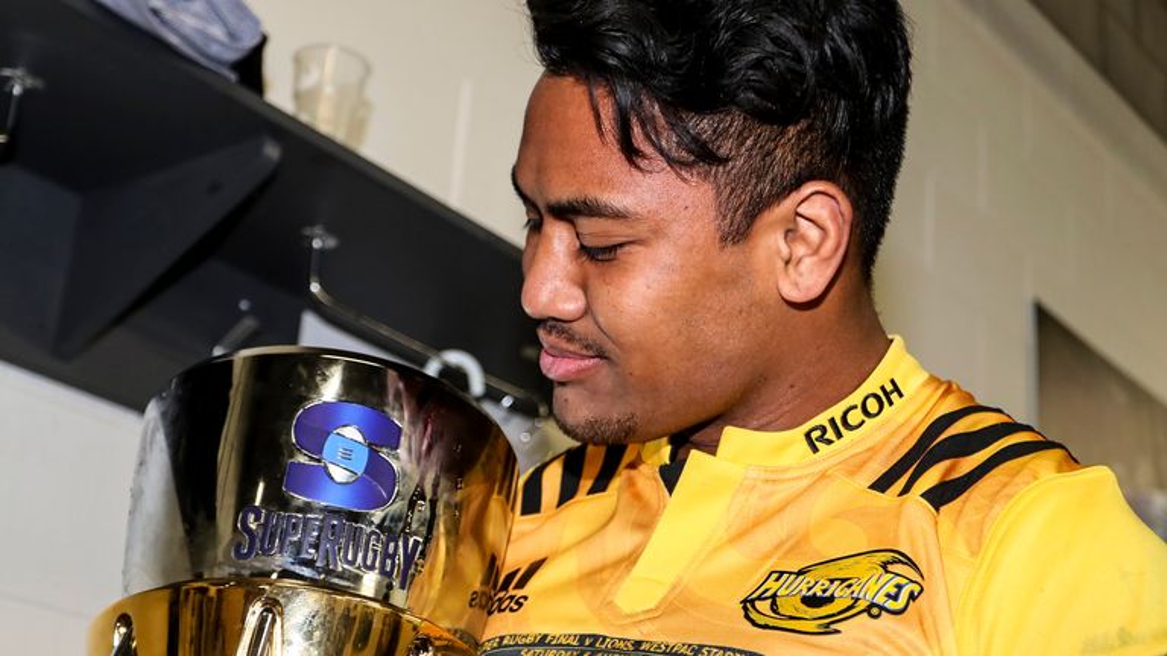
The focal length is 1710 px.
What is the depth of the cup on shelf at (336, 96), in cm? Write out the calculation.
Edge pixels: (335, 43), (336, 140)
Actual size ~ 8.5 cm
Apparent size = sqrt((336 - 335)**2 + (140 - 43)**2) = 97 px
Depth = focal length * actual size / apparent size = 1710 * 8.5 / 97 = 149.8 cm
